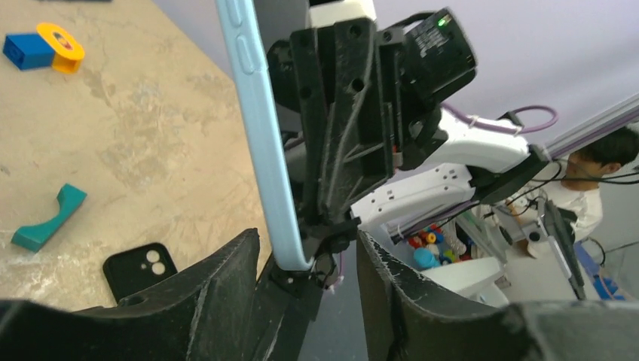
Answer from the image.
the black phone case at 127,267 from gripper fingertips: 34.7 cm
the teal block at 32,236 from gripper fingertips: 34.2 cm
